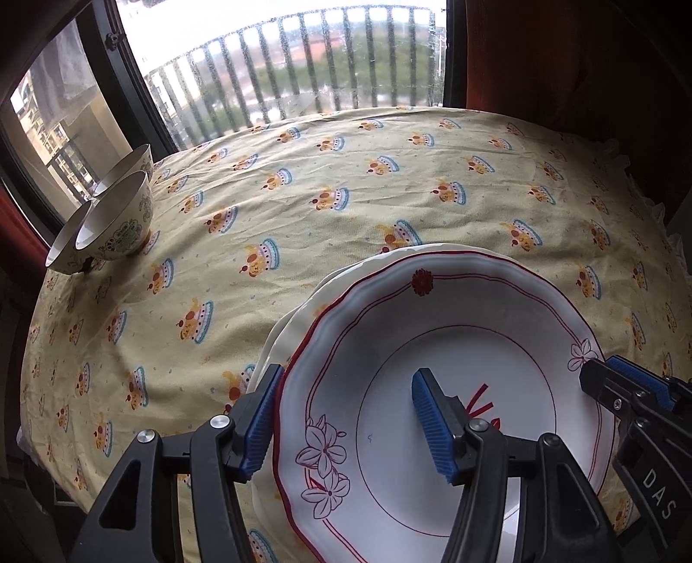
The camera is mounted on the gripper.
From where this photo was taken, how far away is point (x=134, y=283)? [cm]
21.8
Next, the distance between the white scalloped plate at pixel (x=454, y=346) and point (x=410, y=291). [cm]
3.7
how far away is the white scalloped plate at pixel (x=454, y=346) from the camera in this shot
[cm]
12.7
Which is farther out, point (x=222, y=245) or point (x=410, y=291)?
point (x=222, y=245)
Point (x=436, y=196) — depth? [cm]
23.0
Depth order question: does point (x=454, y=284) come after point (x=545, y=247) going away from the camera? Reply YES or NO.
NO
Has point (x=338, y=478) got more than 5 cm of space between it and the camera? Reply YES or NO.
YES
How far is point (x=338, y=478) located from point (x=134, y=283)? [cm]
27.4
